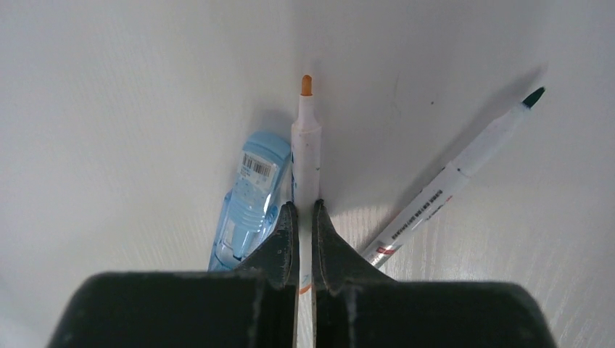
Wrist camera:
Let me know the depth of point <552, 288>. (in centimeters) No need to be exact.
Estimated at 13 cm.

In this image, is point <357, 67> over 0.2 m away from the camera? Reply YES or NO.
NO

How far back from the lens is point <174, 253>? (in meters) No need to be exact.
That's 0.20 m.

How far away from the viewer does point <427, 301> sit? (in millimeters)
33 mm from the camera.

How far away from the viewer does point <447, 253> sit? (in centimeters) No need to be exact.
The camera is 14 cm from point <447, 253>.

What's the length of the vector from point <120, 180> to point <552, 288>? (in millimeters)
227 mm or so.

